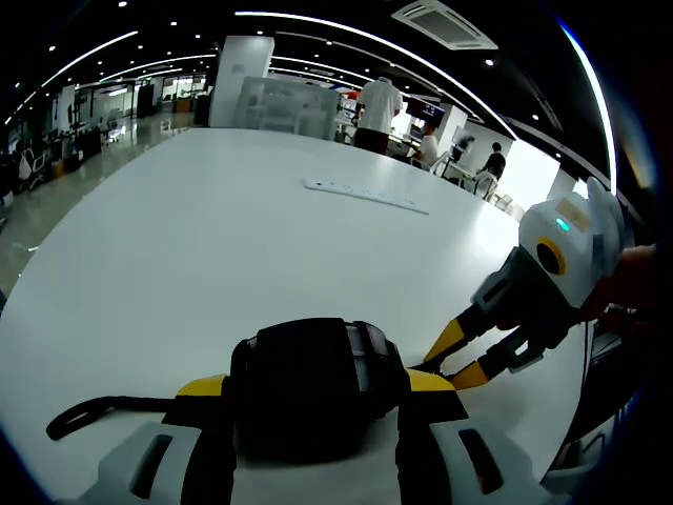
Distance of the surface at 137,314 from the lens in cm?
It's 13.4 cm away.
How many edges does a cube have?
Twelve
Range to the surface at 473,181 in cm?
Somewhere near 281.8 cm.
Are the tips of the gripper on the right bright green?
No, they're yellow.
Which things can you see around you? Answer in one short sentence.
I can see a white table, a black object between my jaws, a second gripper, a long white strip, some people and ceiling lights.
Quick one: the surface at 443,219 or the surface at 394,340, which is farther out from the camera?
It would be the surface at 443,219.
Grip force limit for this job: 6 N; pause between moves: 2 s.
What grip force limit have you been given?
6 N
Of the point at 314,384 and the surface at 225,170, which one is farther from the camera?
Farther: the surface at 225,170
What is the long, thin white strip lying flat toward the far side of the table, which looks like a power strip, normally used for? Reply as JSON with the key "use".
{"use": "plugging in several electrical devices"}
